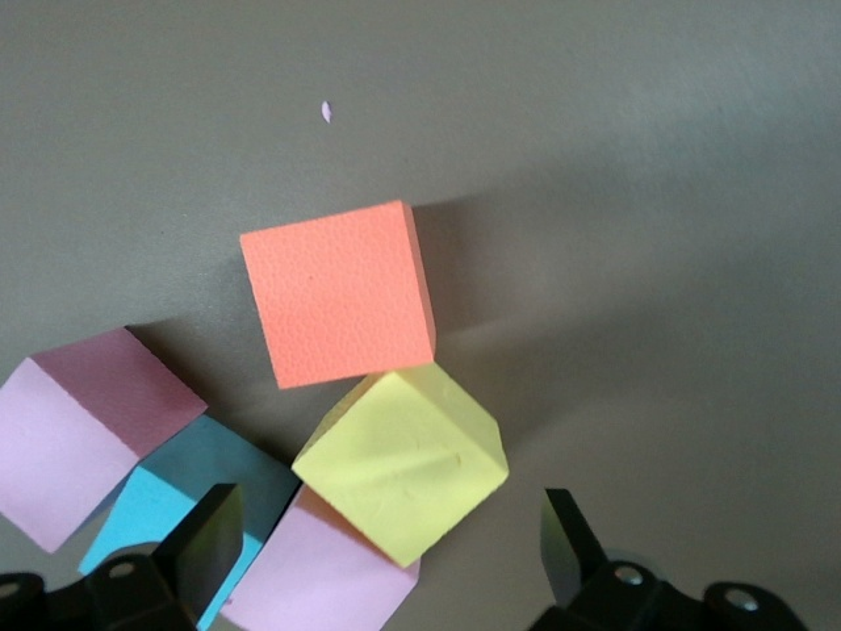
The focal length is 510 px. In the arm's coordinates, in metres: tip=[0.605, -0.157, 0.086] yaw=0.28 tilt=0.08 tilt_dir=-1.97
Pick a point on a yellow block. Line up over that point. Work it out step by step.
Yellow block: at (404, 456)
Where the gripper would land: (402, 469)
Gap right in the image ≈ 0.000 m
Gap up in the image ≈ 0.005 m
Image right, in the arm's axes = (cos(yaw), sin(yaw)) = (cos(0.28), sin(0.28)) = (0.961, 0.276)
Image up, in the arm's axes = (-sin(yaw), cos(yaw)) = (-0.276, 0.961)
Move = gap right * image right + gap up * image up = 0.000 * (0.961, 0.276) + 0.005 * (-0.276, 0.961) = (-0.001, 0.005) m
Goal = tip + move = (0.605, -0.157) + (-0.001, 0.005) = (0.604, -0.152) m
Length of the move = sqrt((-0.001)^2 + 0.005^2) = 0.005 m
Lined up before moving (within 0.02 m)? 0.005 < 0.02, so yes
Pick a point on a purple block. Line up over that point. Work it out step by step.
Purple block: at (88, 406)
Where the gripper would land: (402, 469)
Gap right in the image ≈ -0.126 m
Gap up in the image ≈ 0.024 m
Image right, in the arm's axes = (cos(yaw), sin(yaw)) = (cos(0.28), sin(0.28)) = (0.961, 0.276)
Image up, in the arm's axes = (-sin(yaw), cos(yaw)) = (-0.276, 0.961)
Move = gap right * image right + gap up * image up = -0.126 * (0.961, 0.276) + 0.024 * (-0.276, 0.961) = (-0.128, -0.012) m
Goal = tip + move = (0.605, -0.157) + (-0.128, -0.012) = (0.477, -0.169) m
Length of the move = sqrt((-0.128)^2 + (-0.012)^2) = 0.129 m
Lined up before moving (within 0.02 m)? 0.129 >= 0.02, so no
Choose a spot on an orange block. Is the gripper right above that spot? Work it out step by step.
Orange block: at (337, 281)
Where the gripper would land: (402, 469)
Gap right in the image ≈ -0.022 m
Gap up in the image ≈ 0.073 m
Image right, in the arm's axes = (cos(yaw), sin(yaw)) = (cos(0.28), sin(0.28)) = (0.961, 0.276)
Image up, in the arm's axes = (-sin(yaw), cos(yaw)) = (-0.276, 0.961)
Move = gap right * image right + gap up * image up = -0.022 * (0.961, 0.276) + 0.073 * (-0.276, 0.961) = (-0.041, 0.064) m
Goal = tip + move = (0.605, -0.157) + (-0.041, 0.064) = (0.564, -0.093) m
Length of the move = sqrt((-0.041)^2 + 0.064^2) = 0.076 m
Lined up (within 0.02 m)? 0.076 >= 0.02, so no
